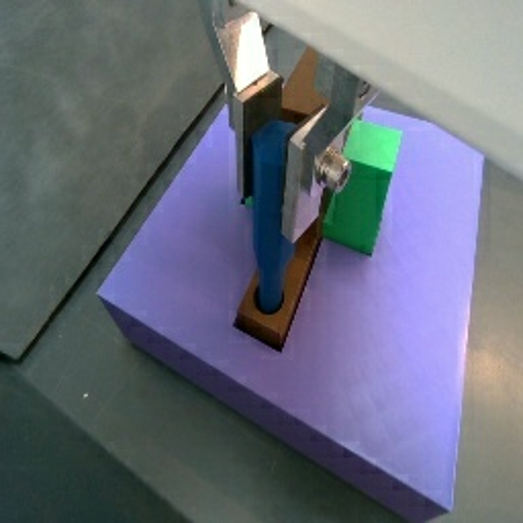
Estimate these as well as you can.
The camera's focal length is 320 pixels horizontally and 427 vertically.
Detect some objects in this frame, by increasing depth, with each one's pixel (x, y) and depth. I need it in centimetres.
1. brown block: [301, 99]; 17.3 cm
2. purple box: [366, 381]; 18.1 cm
3. brown block: [272, 329]; 18.8 cm
4. green block: [352, 217]; 20.8 cm

